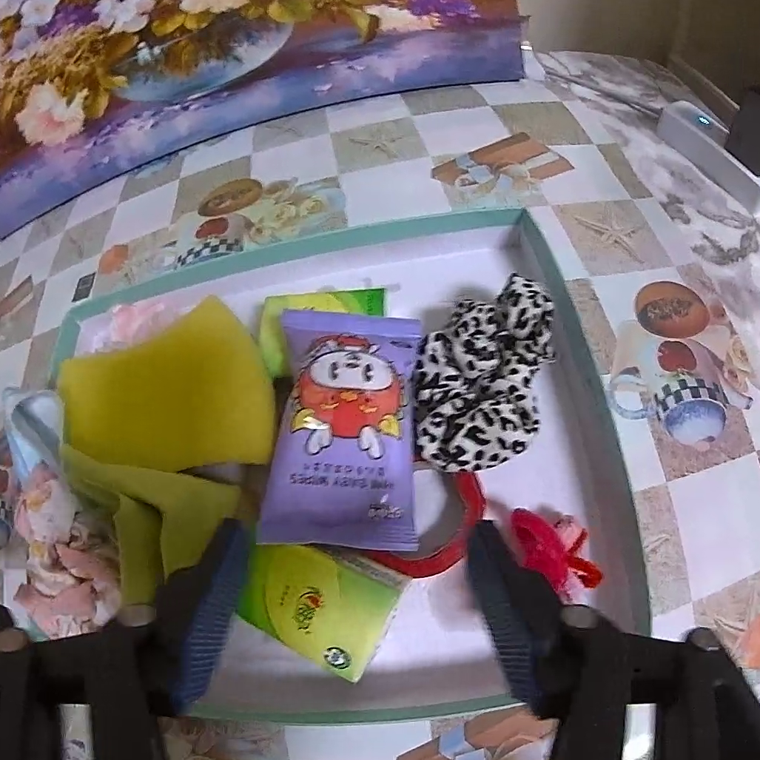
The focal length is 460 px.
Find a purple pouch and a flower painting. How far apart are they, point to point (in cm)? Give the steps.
Purple pouch: pixel (338, 485), depth ≈ 17.4 cm
Flower painting: pixel (55, 98), depth ≈ 28.6 cm
Difference in the image plane ≈ 42.6 cm
Depth difference = 28.6 - 17.4 = 11.2 cm
Distance = √(difference in the image plane² + depth difference²) = √(42.6² + 11.2²) = 44.0 cm
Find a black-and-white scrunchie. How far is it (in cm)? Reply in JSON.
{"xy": [474, 375], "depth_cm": 19.3}
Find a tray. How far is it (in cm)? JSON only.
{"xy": [433, 665], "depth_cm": 17.1}
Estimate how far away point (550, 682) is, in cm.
6.3
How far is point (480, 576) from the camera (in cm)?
10.0
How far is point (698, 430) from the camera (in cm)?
18.6
